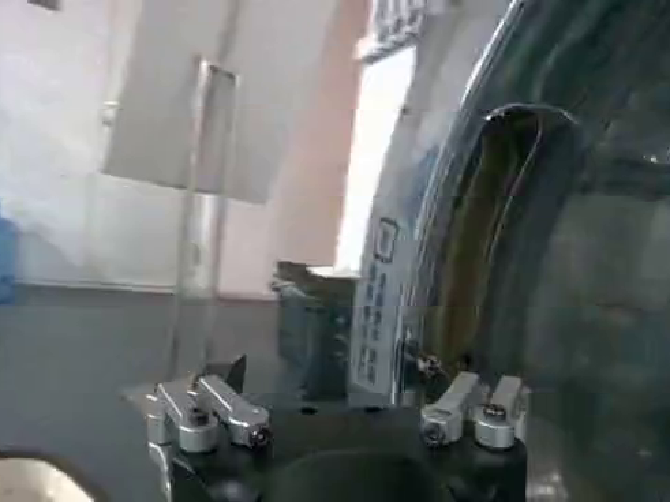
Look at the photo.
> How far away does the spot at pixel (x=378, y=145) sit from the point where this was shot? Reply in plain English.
The spot at pixel (x=378, y=145) sits 1.91 meters from the camera.
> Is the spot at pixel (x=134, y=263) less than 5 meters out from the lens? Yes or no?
yes
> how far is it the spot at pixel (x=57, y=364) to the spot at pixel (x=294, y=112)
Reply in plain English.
Taking depth into account, the spot at pixel (x=57, y=364) and the spot at pixel (x=294, y=112) are 1.27 meters apart.
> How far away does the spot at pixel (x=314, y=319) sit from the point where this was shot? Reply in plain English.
Looking through the camera, the spot at pixel (x=314, y=319) is about 1.51 meters away.
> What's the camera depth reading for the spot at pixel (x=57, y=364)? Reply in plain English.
The spot at pixel (x=57, y=364) appears at a camera distance of 1.61 meters.
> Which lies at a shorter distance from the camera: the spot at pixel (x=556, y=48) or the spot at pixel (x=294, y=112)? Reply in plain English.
For the spot at pixel (x=556, y=48) versus the spot at pixel (x=294, y=112), closer to the camera is the spot at pixel (x=556, y=48).
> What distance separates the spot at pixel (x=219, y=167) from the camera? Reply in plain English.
From the viewpoint of this photo, the spot at pixel (x=219, y=167) is 1.43 meters away.
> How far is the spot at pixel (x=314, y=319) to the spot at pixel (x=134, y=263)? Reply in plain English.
The Euclidean distance from the spot at pixel (x=314, y=319) to the spot at pixel (x=134, y=263) measures 2.26 meters.
